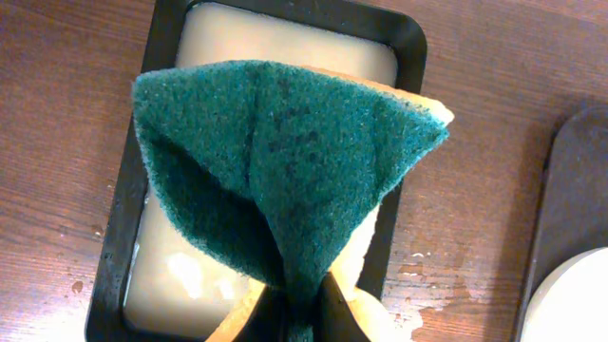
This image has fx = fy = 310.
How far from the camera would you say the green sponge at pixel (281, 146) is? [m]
0.076 m
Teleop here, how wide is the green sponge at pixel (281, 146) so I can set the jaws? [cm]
6.1 cm
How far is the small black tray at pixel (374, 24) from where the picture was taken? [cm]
23.1 cm
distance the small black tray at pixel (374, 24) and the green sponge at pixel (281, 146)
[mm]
196 mm
